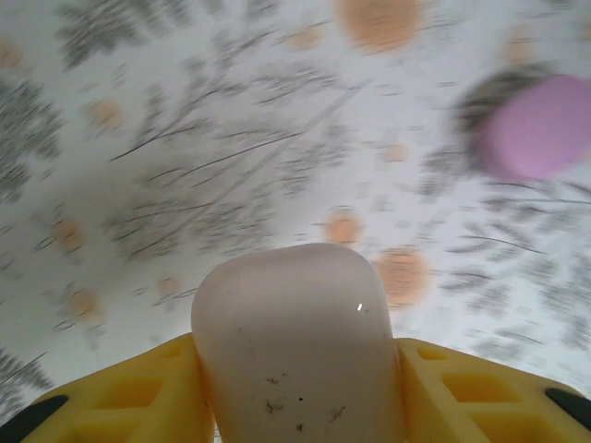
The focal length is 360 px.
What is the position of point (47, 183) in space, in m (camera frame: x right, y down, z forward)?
(-0.124, -0.019, 0.176)

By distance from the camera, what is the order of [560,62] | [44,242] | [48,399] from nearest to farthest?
[48,399], [44,242], [560,62]

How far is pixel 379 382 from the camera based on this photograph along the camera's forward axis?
76 mm

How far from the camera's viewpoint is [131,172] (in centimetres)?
17.9

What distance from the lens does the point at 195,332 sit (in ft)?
0.26

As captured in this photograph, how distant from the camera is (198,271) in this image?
17.8 centimetres

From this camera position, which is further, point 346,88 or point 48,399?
point 346,88

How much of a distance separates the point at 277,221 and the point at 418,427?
0.12 metres

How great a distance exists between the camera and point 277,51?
0.614 feet

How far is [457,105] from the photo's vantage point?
19.2 centimetres

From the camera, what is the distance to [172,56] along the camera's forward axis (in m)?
0.18

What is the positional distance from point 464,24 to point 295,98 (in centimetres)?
10.3

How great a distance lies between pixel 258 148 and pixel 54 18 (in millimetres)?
122

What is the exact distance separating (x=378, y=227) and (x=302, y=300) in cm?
12.0

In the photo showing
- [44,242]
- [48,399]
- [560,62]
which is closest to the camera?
[48,399]

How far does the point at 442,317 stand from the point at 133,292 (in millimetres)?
156

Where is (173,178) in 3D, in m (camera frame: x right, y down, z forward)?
(-0.063, -0.022, 0.180)

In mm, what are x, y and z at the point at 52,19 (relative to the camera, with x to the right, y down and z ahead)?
(-125, -103, 181)

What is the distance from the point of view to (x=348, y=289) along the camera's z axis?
0.07 m

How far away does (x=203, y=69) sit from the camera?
18.4 cm

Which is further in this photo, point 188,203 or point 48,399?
point 188,203

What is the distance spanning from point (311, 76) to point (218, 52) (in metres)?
0.05
